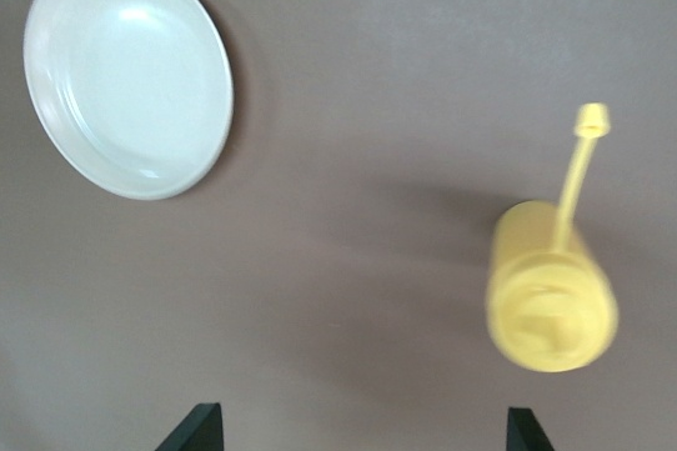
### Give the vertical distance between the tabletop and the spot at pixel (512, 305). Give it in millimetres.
166

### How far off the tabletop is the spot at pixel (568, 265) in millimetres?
158

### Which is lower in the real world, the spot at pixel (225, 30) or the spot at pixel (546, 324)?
spot at pixel (225, 30)

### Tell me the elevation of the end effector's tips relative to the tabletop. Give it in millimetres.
267

